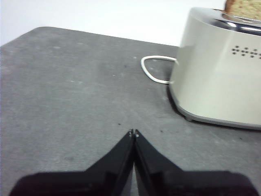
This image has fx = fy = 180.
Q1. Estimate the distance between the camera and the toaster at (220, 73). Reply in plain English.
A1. 28.5 cm.

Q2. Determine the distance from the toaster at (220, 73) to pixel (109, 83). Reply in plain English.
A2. Somewhere around 23.8 cm.

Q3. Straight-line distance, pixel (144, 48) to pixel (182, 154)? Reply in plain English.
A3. 48.2 cm or so.

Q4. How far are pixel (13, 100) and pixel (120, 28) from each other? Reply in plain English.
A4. Just about 53.0 cm.

